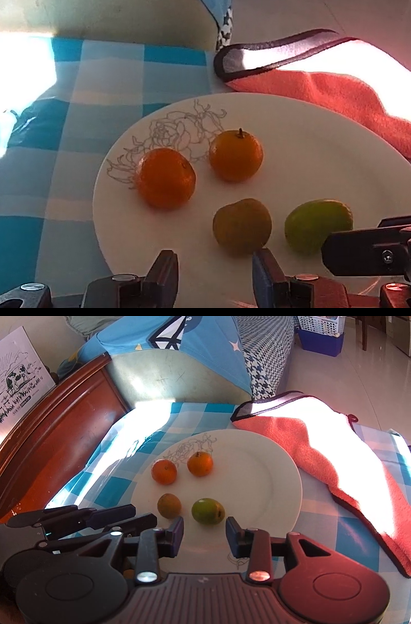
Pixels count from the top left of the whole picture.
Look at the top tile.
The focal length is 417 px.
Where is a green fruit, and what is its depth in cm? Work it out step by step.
Location: (317, 225)
Edge pixels: (288, 244), (344, 204)
Apparent span = √((344 - 288)² + (244 - 204)²) = 69 px
True span ≈ 3.5 cm
Distance from the camera = focal length × true span / apparent span = 417 × 3.5 / 69 = 21.2 cm
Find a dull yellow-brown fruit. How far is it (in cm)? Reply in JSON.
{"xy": [242, 226], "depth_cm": 20.0}
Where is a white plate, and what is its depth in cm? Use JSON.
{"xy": [356, 160], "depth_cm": 27.0}
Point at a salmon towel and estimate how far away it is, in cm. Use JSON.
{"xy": [356, 98], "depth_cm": 32.1}
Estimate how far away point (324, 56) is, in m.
0.341
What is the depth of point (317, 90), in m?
0.327
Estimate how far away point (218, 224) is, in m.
0.207
